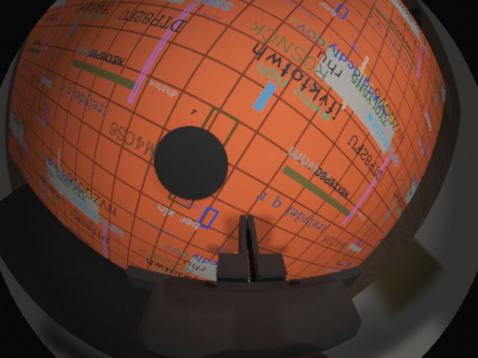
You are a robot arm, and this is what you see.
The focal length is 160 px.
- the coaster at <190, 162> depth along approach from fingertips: 0.09 metres
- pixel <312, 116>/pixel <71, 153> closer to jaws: pixel <312, 116>
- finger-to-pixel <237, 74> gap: 0.15 metres
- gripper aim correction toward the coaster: left by 0.06 metres / up by 0.02 metres
